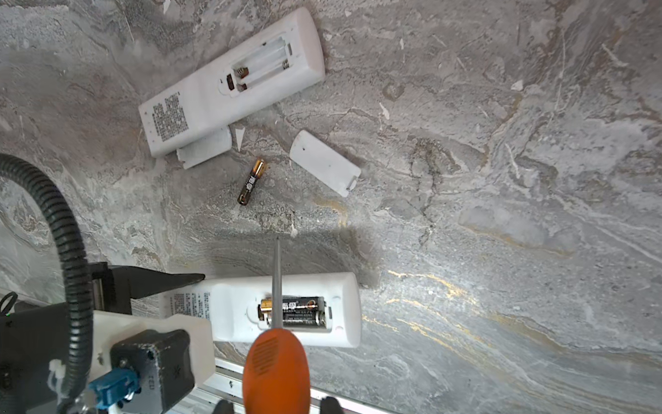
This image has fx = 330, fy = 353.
Q1. Could you check which is nearer to the camera, the surface at 280,397 or the surface at 41,3?
A1. The surface at 280,397.

Q2. Estimate the camera's range to the surface at 405,144. [inches]
A2. 10 in.

Q3. Find the distance between the surface at 280,397 and the surface at 491,178. [inches]
A3. 9 in.

Q4. Find the real distance, not the image one, between the surface at 364,92 and the surface at 620,148. [inches]
A4. 6 in.

Q5. Along the viewing direction, how far away is the surface at 491,178? [inches]
A5. 10 in.

Q6. What depth would a depth sensor at the camera report for the surface at 364,92? [inches]
A6. 10 in.

Q7. How far is the surface at 620,148 from me, looking through this camera? [inches]
A7. 9 in.

